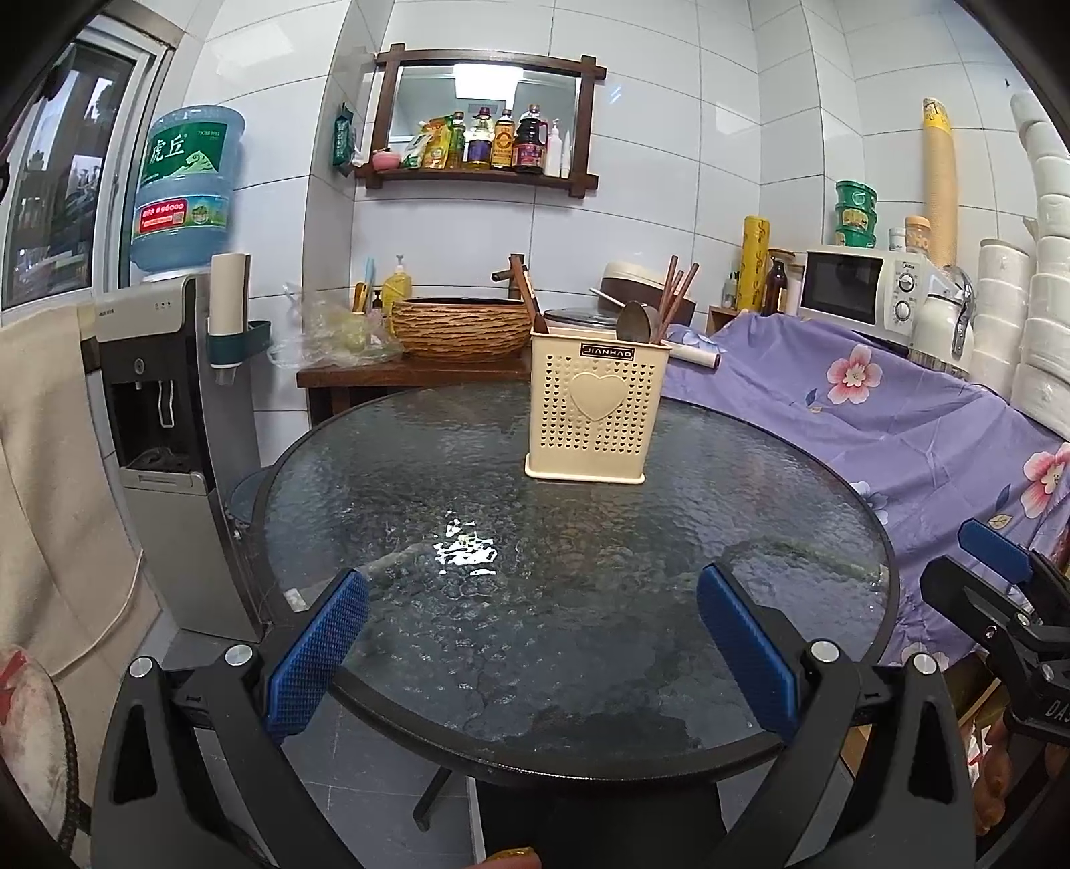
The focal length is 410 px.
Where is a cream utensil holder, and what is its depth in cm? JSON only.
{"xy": [596, 388], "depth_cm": 40.3}
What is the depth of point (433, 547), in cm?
32.1
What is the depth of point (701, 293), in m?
1.375
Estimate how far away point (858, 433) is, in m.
0.683
